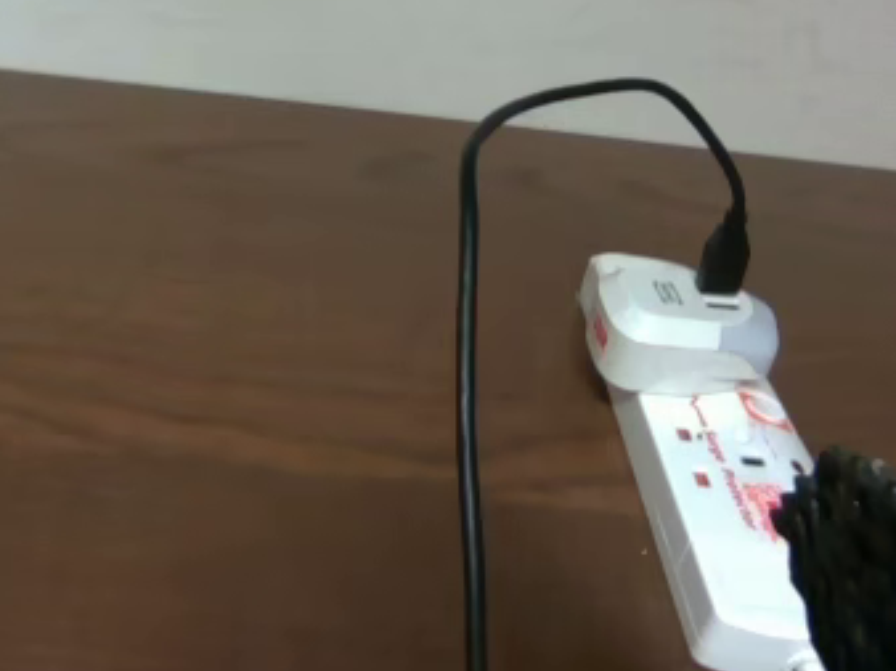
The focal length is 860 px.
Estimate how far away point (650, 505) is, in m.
0.320
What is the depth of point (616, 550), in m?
0.305
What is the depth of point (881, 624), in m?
0.072
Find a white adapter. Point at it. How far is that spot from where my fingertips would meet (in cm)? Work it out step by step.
Where the fingertips would meet: pixel (342, 545), depth ~ 9.5 cm
White adapter: pixel (679, 343), depth ~ 33.2 cm
Forward = object depth - fingertip depth = 33.2 - 9.5 = 23.7 cm
Right of the fingertips ~ 13.0 cm
Down from the fingertips ~ 0.9 cm
Distance = sqrt(forward**2 + right**2 + down**2) = sqrt(23.7**2 + 13.0**2 + 0.9**2) = 27.0 cm
